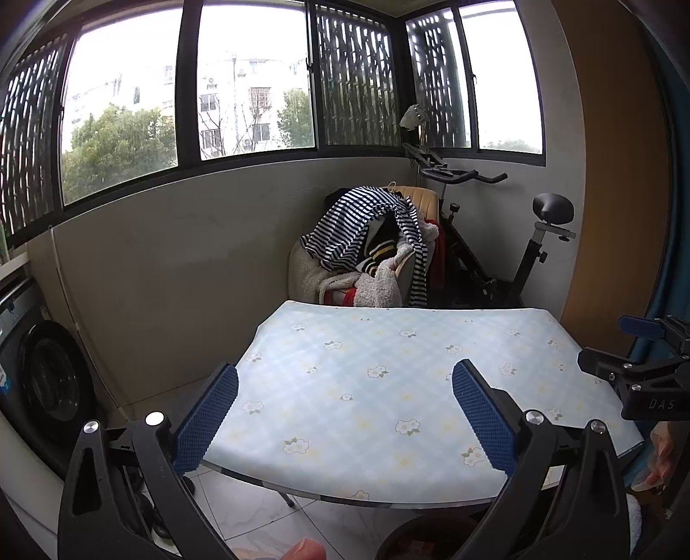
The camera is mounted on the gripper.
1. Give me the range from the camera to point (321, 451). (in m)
0.385 metres
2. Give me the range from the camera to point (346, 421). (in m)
0.440 metres
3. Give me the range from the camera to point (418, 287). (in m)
0.983 metres
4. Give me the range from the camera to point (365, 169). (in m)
1.411 metres
